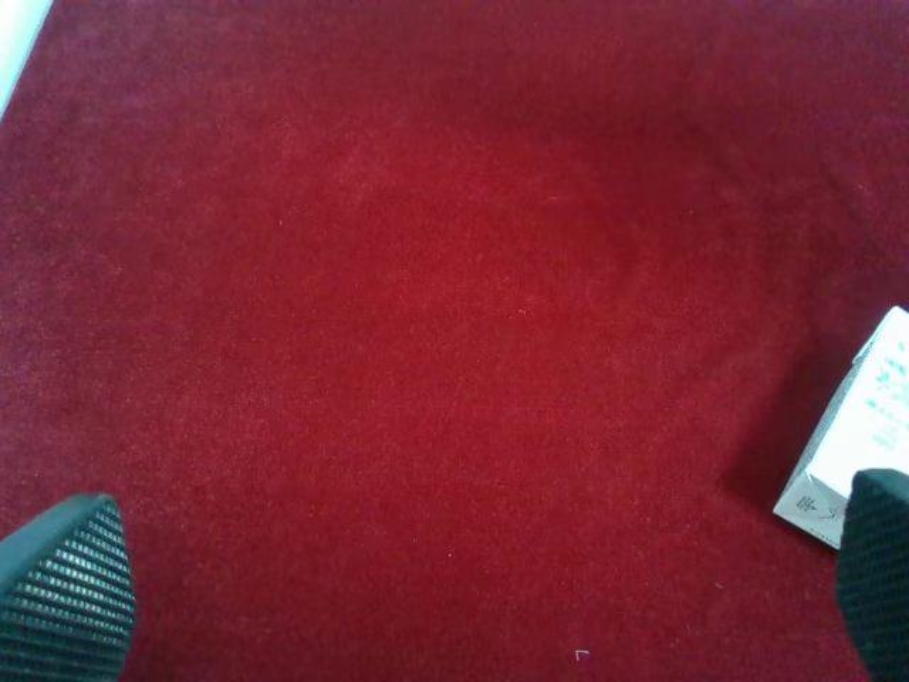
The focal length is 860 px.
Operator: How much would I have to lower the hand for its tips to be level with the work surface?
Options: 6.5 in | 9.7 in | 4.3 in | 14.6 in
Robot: 9.7 in
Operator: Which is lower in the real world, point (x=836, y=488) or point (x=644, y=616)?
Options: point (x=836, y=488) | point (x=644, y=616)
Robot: point (x=644, y=616)
